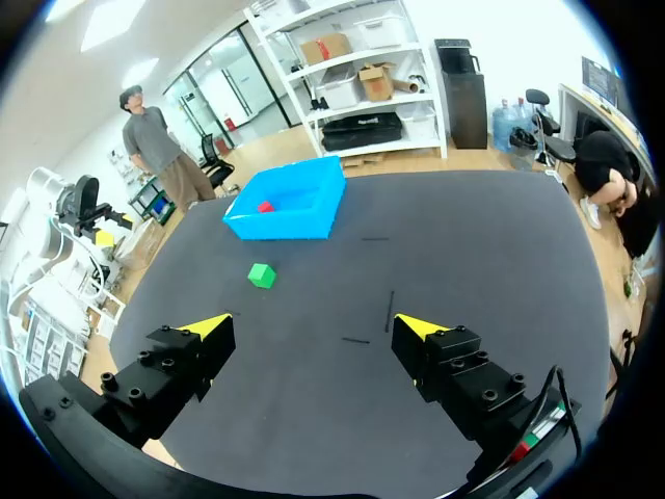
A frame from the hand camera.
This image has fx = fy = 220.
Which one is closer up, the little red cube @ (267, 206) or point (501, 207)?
point (501, 207)

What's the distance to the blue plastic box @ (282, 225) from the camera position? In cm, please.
38.7

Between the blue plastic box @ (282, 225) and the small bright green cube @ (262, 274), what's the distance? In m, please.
0.096

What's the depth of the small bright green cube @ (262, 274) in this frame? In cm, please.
34.7

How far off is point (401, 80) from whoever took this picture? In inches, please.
53.2

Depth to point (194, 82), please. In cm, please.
278.2

